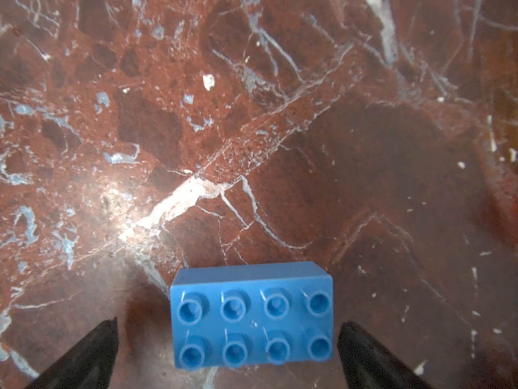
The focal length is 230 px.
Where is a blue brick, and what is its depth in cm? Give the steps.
Pixel: (252, 314)
Opposite edges: (171, 320), (332, 310)
Apparent span = sqrt((332 - 171)^2 + (320 - 310)^2) = 161 px
Actual span ≈ 6.3 cm
Depth = focal length * actual span / apparent span = 230 * 6.3 / 161 = 9.0 cm
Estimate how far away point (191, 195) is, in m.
0.104
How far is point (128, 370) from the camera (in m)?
0.107
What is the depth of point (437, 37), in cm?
10.3
